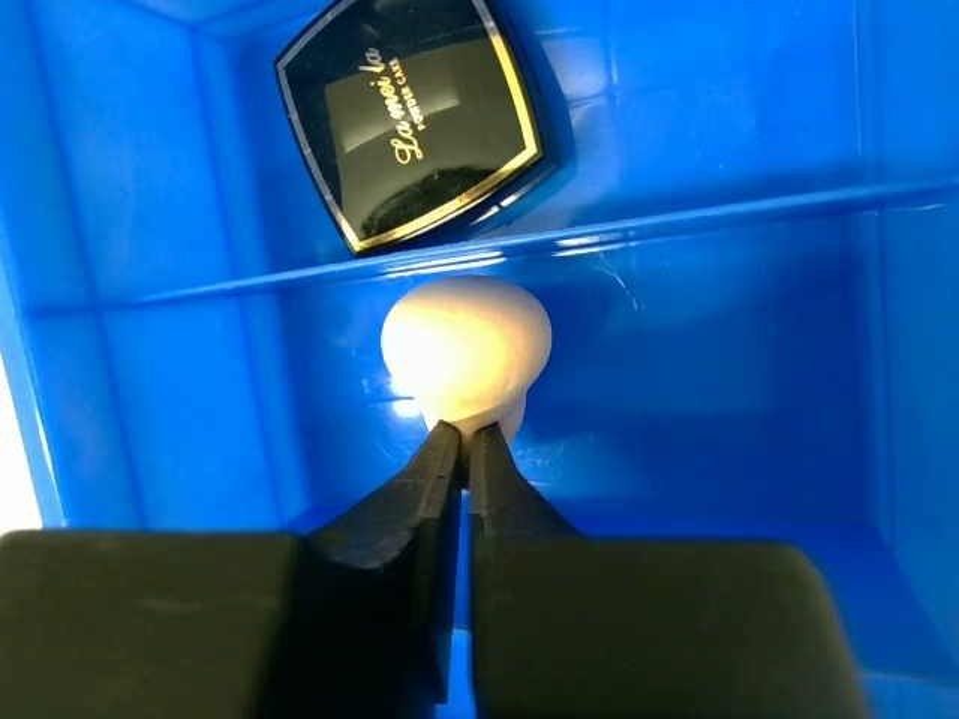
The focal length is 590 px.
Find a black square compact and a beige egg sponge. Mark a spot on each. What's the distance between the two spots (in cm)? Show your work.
Black square compact: pixel (415, 123), depth ≈ 14.8 cm
Beige egg sponge: pixel (465, 349), depth ≈ 12.8 cm
Gap in the image plane ≈ 5.9 cm
Depth gap = 14.8 - 12.8 = 2.0 cm
Straight-line distance = sqrt(gap in the image plane^2 + depth gap^2) = sqrt(5.9^2 + 2.0^2) = 6.2 cm
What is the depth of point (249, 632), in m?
0.030
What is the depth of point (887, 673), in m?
0.112
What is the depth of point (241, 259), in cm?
18.5
